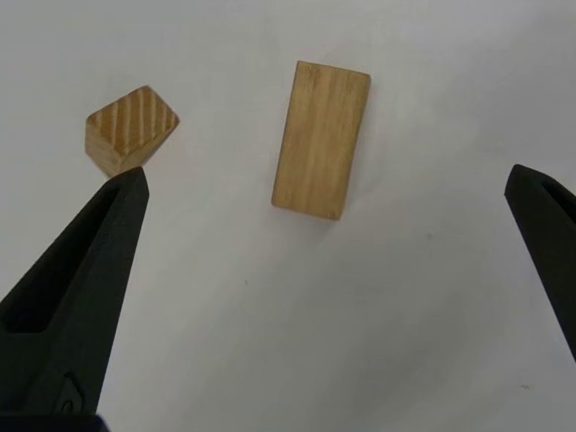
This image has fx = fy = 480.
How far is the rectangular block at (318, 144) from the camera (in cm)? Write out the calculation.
Real size ≈ 5.9 cm
Opposite edges: (304, 212), (335, 67)
Size in the image = √((335 - 304)² + (212 - 67)²) = 148 px
Depth = focal length × real size / size in the image = 480 × 5.9 / 148 = 19.1 cm
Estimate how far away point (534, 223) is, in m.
0.108
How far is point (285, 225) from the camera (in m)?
0.229
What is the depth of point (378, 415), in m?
0.235
